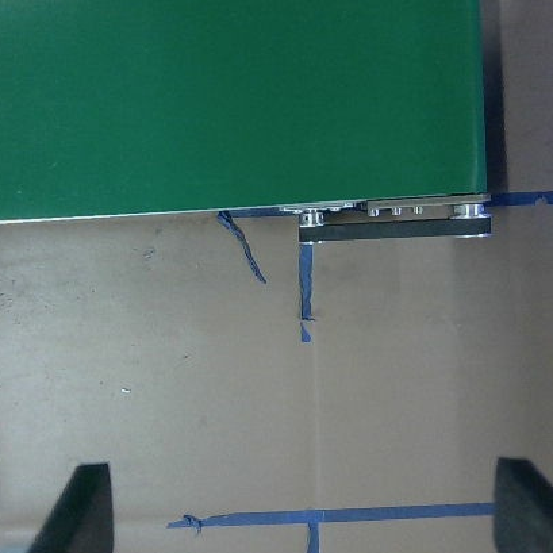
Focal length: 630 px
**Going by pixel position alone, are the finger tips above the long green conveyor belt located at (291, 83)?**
no

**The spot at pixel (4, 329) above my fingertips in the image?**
yes

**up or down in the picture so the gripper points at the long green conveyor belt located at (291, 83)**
up

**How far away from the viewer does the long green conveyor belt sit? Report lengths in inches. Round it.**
16 inches

